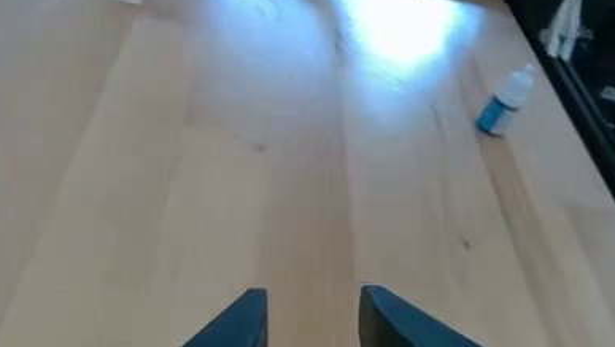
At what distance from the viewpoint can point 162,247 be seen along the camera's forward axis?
21.8 centimetres

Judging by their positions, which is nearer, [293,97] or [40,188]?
[40,188]

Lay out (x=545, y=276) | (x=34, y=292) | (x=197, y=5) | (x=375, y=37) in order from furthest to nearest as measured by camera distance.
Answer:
1. (x=375, y=37)
2. (x=197, y=5)
3. (x=545, y=276)
4. (x=34, y=292)

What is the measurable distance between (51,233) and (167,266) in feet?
0.168

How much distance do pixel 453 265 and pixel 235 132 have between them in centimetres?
13.4

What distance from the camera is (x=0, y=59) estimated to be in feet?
0.888

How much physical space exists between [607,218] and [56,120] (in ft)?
1.068

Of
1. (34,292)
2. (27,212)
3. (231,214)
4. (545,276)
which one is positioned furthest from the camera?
(545,276)

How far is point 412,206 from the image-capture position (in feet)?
0.938

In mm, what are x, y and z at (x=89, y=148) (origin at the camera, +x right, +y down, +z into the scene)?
(-107, -12, 245)

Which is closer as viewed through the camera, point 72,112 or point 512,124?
point 72,112

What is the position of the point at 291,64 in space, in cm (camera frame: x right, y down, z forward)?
(-1.2, -7.2, 35.1)

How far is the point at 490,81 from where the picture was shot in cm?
41.7

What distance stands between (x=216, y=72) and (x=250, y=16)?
0.079 metres

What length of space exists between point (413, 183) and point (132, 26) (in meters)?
0.201

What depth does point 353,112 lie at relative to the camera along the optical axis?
333mm

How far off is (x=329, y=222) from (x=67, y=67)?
0.170m

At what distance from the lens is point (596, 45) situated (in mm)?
582

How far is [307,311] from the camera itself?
0.219 metres

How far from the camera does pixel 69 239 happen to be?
20.7 centimetres

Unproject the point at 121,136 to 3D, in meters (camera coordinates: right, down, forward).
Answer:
(-0.096, -0.019, 0.257)

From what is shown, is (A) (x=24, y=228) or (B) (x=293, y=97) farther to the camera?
(B) (x=293, y=97)

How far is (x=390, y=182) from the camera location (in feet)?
0.967
